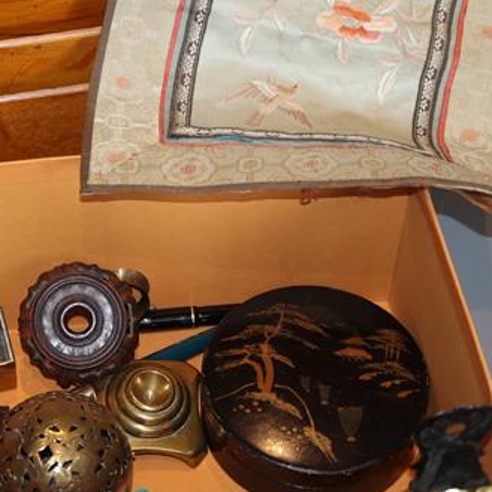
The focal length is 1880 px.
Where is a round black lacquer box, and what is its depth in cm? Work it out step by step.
Position in the image: (311, 397)
Edges: (216, 331), (407, 465)
Apparent size = √((407 − 216)² + (465 − 331)²) = 233 px
Physical size ≈ 12.6 cm
Distance from the camera = focal length × physical size ÷ apparent size = 1880 × 12.6 ÷ 233 = 101.7 cm
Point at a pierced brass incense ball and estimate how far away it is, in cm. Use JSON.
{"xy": [59, 467], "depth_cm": 96.0}
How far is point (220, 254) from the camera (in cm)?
110.4
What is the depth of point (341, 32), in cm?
108.0
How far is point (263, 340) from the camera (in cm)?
103.4
